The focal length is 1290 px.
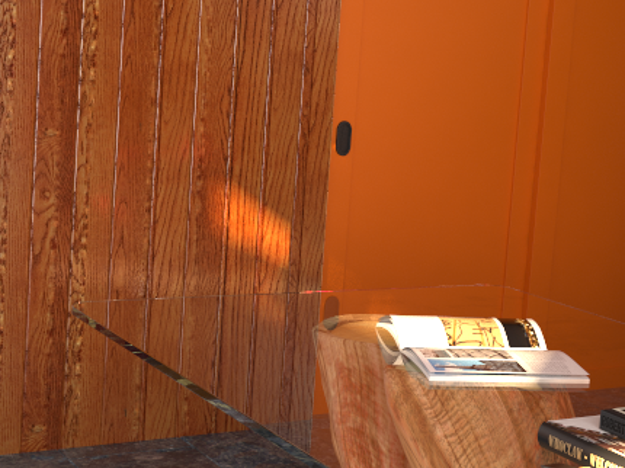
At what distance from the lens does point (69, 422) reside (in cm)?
376

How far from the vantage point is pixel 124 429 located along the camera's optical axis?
385 cm

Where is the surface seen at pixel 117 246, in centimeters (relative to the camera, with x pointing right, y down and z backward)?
(-57, 3, -375)

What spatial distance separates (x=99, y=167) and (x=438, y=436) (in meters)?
1.97

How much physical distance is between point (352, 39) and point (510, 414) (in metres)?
2.19

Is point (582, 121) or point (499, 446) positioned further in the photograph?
point (582, 121)

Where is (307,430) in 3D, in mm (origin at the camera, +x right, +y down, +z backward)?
(-7, 293, -1934)

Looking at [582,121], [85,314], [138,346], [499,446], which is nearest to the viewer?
[499,446]

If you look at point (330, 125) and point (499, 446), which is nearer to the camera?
point (499, 446)

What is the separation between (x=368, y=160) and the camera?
419cm

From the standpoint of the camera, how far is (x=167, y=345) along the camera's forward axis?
7.91 feet

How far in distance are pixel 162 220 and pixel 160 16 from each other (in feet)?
1.95

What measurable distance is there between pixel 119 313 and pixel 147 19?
129cm

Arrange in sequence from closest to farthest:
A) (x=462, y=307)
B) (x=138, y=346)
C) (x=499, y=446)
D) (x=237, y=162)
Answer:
(x=499, y=446) → (x=138, y=346) → (x=462, y=307) → (x=237, y=162)

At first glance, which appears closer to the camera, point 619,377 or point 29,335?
point 619,377

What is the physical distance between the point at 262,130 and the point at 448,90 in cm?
73

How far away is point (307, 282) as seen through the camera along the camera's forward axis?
4.08 m

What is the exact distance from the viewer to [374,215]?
423 cm

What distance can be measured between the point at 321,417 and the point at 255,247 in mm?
1988

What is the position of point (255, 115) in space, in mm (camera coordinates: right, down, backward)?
(-173, -359, -3898)

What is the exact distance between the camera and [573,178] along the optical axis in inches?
181

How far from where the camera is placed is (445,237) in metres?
4.39

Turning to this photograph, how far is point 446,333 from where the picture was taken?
99.6 inches
